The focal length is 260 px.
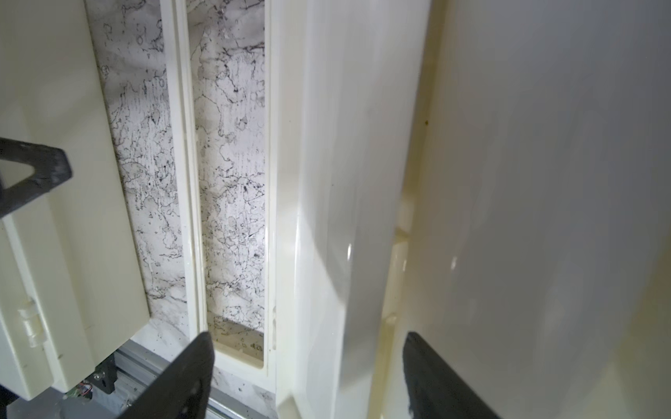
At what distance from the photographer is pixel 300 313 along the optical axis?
16.0 cm

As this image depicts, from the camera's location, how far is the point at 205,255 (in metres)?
0.207

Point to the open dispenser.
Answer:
(329,176)

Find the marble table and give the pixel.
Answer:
[130, 136]

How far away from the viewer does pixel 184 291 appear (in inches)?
8.90

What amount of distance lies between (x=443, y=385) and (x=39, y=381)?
28.0 centimetres

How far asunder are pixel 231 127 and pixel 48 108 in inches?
5.04

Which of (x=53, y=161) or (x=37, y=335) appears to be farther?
(x=37, y=335)

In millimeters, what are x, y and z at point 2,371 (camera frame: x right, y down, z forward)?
(-245, 111, 174)

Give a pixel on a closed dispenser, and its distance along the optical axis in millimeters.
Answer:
(48,238), 168 millimeters

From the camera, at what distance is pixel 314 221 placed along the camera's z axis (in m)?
0.134

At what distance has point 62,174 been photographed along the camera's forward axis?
13.1 centimetres

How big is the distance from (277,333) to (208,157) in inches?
5.13

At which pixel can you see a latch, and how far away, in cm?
[28, 325], 16.7 cm

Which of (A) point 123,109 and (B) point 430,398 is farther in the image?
(A) point 123,109

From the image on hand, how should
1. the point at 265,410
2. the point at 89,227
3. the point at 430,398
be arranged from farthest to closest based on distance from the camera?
the point at 265,410
the point at 89,227
the point at 430,398

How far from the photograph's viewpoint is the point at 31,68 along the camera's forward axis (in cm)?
15.2

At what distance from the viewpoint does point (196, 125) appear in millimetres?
178

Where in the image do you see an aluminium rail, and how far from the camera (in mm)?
(138,359), 278 mm

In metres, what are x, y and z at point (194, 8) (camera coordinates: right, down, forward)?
(-0.089, -0.119, 0.156)

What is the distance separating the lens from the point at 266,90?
155 mm

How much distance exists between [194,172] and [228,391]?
0.630 feet
